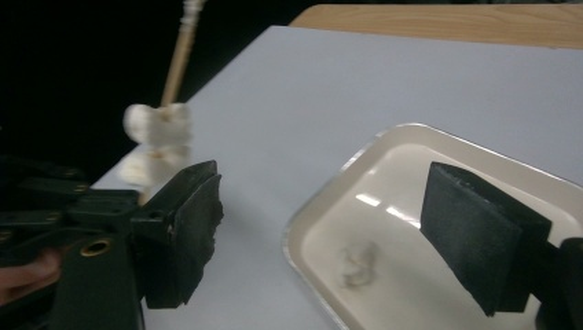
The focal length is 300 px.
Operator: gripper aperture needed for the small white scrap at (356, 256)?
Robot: 0.023 m
